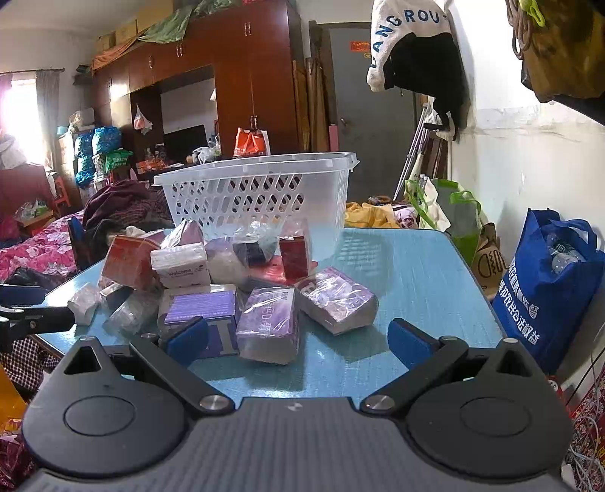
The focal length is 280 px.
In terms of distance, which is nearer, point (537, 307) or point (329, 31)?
point (537, 307)

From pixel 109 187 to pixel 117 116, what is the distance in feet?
7.031

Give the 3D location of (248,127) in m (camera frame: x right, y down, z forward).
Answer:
(-0.464, -1.145, 2.384)

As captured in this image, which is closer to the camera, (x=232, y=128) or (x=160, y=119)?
(x=232, y=128)

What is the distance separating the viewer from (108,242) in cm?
92.4

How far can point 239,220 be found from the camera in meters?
0.354

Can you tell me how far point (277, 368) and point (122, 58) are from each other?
380.5cm

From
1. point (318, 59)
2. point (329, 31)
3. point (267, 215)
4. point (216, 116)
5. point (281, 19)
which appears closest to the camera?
point (267, 215)

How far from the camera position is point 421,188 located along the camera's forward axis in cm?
81.0

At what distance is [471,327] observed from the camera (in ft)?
0.673

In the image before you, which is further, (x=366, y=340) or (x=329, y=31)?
(x=329, y=31)

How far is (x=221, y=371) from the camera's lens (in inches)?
7.50

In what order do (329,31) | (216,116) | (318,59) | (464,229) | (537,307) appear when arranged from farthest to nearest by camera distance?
(216,116), (318,59), (329,31), (464,229), (537,307)

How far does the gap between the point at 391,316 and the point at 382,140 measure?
102.22 inches

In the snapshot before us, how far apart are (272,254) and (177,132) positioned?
3.178 meters

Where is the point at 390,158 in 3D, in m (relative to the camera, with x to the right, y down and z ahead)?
(0.878, -0.906, 2.511)

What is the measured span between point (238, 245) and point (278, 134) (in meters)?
2.334

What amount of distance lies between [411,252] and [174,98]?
3.535 m

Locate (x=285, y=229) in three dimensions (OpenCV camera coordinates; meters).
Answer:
(-0.013, -0.022, 0.267)

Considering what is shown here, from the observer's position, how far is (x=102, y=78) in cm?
241.4

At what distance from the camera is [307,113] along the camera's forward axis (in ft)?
8.124

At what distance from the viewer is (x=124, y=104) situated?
2.525 meters

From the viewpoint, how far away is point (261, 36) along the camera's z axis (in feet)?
6.529
